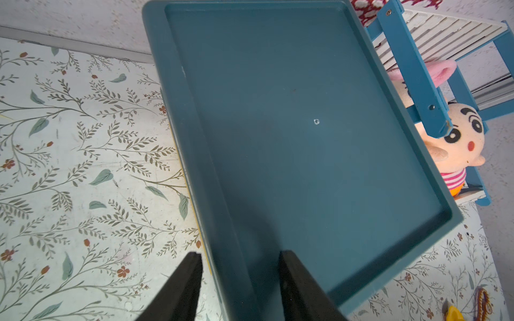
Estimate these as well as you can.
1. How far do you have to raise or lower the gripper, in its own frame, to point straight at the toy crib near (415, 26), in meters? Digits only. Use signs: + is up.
0.130
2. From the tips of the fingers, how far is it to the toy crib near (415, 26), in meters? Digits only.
0.361
